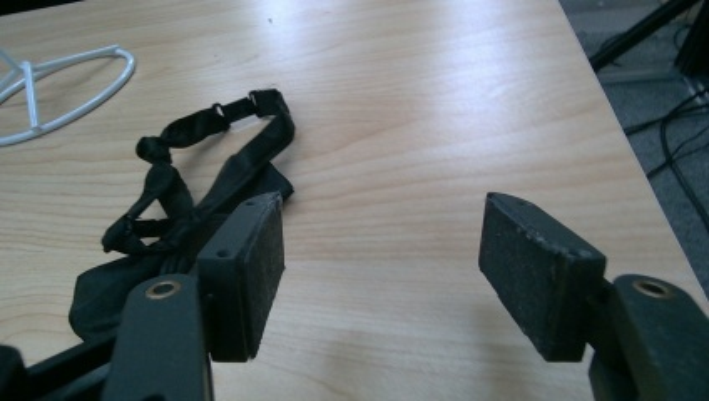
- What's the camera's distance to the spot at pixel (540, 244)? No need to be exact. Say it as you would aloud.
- seven centimetres
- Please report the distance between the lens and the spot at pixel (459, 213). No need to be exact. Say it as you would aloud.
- fifteen centimetres
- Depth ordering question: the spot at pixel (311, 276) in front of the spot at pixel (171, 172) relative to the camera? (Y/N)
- Y
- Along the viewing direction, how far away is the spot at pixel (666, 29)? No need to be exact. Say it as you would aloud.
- one hundred twenty-five centimetres
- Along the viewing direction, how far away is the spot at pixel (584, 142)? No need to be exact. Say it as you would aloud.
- sixteen centimetres
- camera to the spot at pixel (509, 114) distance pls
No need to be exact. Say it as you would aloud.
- eighteen centimetres
